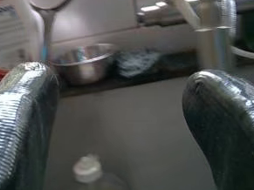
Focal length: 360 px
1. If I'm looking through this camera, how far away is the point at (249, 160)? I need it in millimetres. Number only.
70
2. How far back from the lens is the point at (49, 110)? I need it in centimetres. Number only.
9.1
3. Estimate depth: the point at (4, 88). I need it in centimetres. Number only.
7.6
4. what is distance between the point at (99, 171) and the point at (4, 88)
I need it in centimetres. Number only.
31.9
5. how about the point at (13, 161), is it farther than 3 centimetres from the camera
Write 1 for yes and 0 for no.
1
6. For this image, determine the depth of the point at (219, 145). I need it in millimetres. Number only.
86
